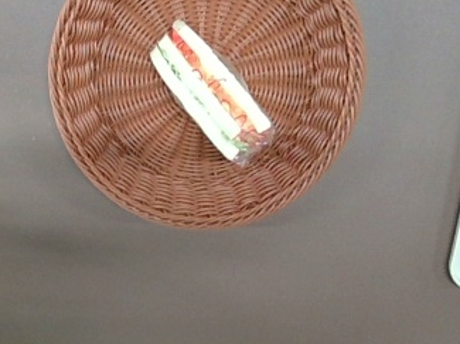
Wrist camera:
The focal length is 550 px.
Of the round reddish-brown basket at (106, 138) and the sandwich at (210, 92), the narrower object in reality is the sandwich.
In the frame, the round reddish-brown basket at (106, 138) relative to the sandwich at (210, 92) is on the left.
